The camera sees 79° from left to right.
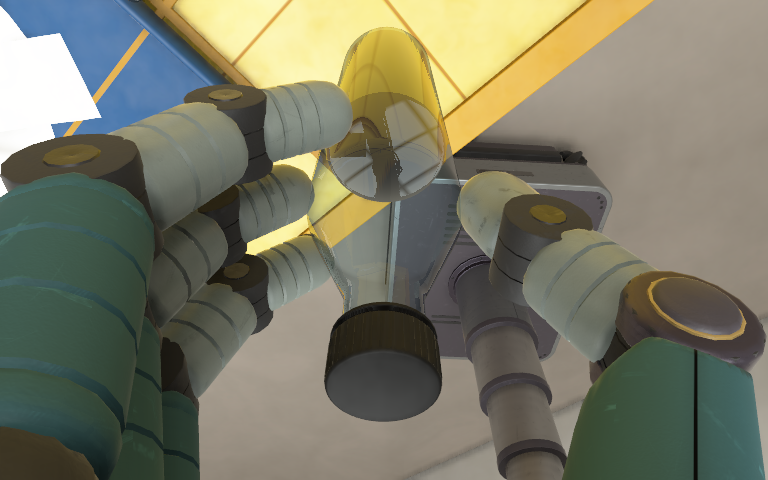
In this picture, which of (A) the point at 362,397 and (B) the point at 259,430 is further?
(B) the point at 259,430

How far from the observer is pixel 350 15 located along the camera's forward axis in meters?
0.47

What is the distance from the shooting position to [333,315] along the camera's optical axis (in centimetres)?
174.3

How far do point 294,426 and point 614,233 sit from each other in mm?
1605

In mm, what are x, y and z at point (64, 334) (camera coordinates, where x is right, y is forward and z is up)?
(-46, 67, -14)

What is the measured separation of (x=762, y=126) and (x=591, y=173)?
0.58 metres

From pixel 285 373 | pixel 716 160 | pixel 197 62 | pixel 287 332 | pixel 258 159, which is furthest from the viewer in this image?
pixel 285 373

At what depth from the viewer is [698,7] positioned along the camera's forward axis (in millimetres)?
1132

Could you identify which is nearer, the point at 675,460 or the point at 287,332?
the point at 675,460

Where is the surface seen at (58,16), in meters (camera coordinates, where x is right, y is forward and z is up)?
(-0.329, 0.469, 0.226)

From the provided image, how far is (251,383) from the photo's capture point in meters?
1.98

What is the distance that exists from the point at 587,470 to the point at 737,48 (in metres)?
1.49

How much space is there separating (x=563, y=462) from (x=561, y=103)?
0.90m

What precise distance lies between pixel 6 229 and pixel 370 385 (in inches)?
3.58

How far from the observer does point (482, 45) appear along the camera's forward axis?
48.8 centimetres

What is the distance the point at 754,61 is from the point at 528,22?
112.0 cm

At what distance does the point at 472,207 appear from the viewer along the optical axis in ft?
0.61

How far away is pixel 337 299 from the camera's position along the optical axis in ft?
5.57

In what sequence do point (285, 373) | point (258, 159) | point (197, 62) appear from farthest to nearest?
1. point (285, 373)
2. point (197, 62)
3. point (258, 159)

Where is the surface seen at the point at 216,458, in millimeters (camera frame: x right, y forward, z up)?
(-840, 2323, -1095)

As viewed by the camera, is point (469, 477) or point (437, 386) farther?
point (469, 477)

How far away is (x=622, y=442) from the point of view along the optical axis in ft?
0.31

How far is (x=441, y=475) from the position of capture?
7.491 ft
